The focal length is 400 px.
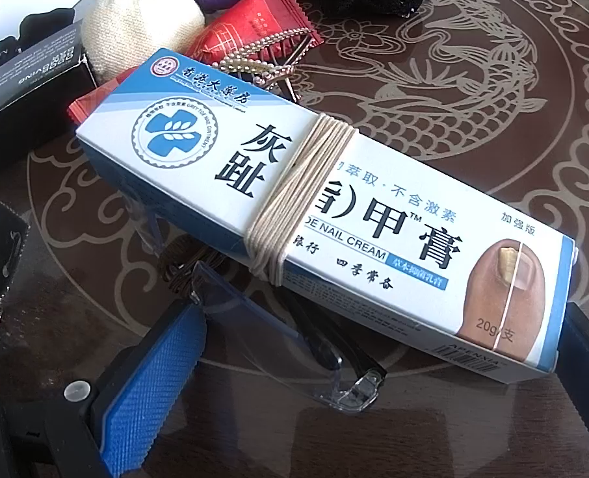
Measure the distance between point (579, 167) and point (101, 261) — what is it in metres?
0.195

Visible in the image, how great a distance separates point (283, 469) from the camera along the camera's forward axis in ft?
0.333

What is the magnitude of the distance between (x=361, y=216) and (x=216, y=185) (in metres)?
0.037

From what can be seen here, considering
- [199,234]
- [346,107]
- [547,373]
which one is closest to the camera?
[547,373]

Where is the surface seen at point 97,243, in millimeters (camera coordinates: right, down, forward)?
(-80, 4, 149)

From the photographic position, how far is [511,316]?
0.087 meters

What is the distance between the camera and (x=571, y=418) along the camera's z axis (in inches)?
3.56

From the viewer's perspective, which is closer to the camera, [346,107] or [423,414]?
[423,414]

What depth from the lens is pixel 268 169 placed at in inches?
3.96

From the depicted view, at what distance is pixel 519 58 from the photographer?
167 millimetres

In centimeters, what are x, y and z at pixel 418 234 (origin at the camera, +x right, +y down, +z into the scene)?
(3.0, -0.1, 9.5)

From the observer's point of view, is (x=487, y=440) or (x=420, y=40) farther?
(x=420, y=40)

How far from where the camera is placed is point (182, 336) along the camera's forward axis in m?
0.106

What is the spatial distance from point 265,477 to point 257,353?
0.126 feet

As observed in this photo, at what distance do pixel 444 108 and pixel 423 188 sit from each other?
0.253ft

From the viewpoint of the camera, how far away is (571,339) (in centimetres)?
8.3

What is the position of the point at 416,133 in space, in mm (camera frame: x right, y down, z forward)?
(48, -42, 152)

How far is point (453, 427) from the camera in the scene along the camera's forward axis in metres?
0.099

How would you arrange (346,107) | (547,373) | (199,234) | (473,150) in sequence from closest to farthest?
(547,373)
(199,234)
(473,150)
(346,107)

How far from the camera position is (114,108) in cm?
10.8

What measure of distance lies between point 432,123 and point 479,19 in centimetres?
9.9

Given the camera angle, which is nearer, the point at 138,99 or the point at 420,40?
the point at 138,99

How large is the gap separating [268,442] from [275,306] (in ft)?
0.141
